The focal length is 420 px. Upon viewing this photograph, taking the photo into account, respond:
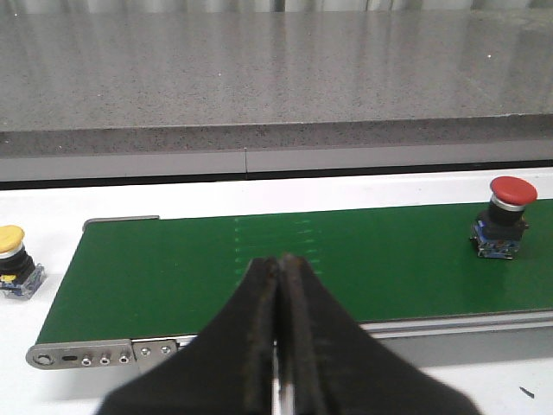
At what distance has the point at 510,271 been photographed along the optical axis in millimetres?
389

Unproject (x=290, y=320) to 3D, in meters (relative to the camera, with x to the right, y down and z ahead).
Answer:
(0.003, 0.026, 0.084)

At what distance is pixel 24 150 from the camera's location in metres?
0.584

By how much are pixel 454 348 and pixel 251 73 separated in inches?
20.71

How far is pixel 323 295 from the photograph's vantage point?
3.48 inches

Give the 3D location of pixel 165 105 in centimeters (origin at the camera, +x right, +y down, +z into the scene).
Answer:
(-16.5, -12.2, 62.8)

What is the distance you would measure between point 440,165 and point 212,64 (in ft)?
1.416

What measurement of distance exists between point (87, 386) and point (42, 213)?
282 mm

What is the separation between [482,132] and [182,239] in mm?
441

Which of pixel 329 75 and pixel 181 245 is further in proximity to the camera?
pixel 329 75

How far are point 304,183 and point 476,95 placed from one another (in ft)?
0.965

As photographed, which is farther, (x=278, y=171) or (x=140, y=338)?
(x=278, y=171)

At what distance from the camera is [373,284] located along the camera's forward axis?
14.91 inches

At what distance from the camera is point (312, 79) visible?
0.715m

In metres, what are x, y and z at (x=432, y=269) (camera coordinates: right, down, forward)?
(0.143, 0.075, 0.393)

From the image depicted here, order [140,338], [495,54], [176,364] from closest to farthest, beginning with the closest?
[176,364]
[140,338]
[495,54]

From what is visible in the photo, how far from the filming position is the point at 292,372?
2.92 inches

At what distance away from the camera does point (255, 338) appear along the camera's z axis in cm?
7.4

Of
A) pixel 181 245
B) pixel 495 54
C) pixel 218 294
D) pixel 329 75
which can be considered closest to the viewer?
pixel 218 294

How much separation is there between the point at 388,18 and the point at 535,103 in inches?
20.20

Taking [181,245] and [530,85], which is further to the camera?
[530,85]

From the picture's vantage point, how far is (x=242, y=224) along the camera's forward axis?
450 mm

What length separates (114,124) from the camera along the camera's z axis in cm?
57.9
